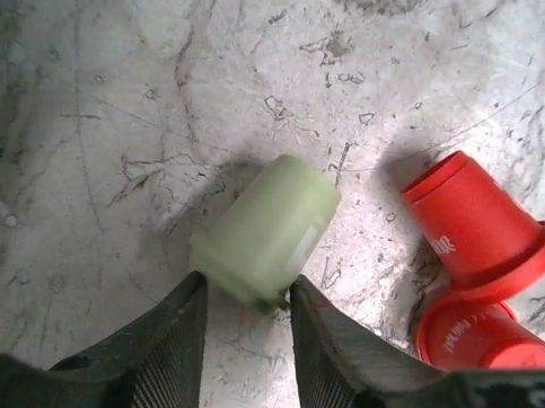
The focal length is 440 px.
How far back from the lens is the point at <243, 316>?
1. 16.0 cm
2. 6.1 cm
3. 9.9 cm
4. 3.8 cm
1.
Depth check: is the point at <199, 309> in front of the point at <46, 309> from the camera's point of view?
1. No
2. Yes
2.
I need the actual distance from the point at <485, 145> to the point at <196, 216>, not the on-screen one.
1. 6.4 cm
2. 10.6 cm
2.
Determine the distance from the point at <199, 309> to the point at <331, 131>.
1. 1.8 cm
2. 7.6 cm
3. 0.8 cm
4. 3.7 cm
2.
